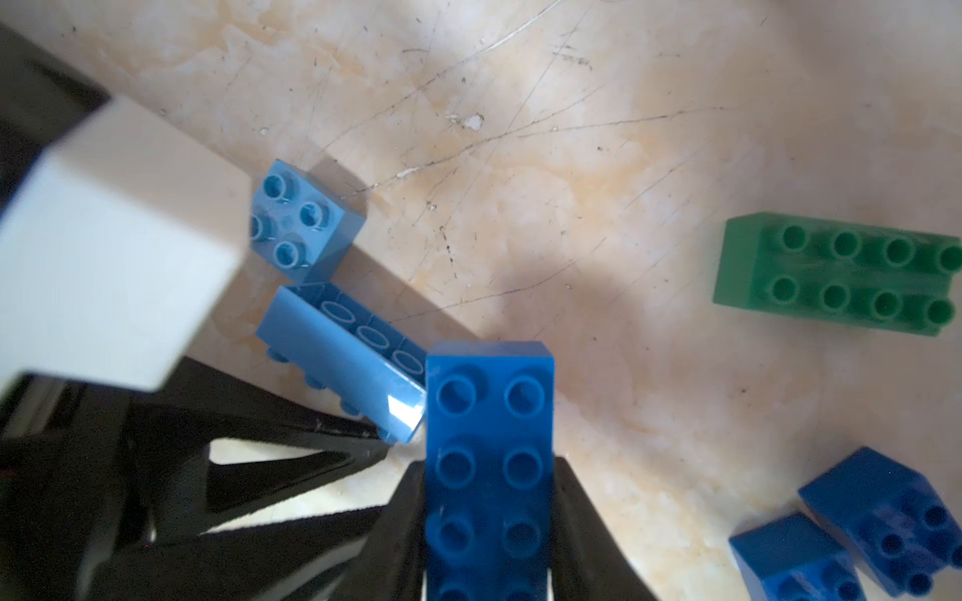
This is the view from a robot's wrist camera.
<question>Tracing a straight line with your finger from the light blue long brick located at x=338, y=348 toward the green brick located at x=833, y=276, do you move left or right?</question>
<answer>right</answer>
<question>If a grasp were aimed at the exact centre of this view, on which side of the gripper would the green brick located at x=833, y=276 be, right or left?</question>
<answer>right</answer>
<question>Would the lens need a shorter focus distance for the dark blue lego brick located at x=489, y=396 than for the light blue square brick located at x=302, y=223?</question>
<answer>yes</answer>
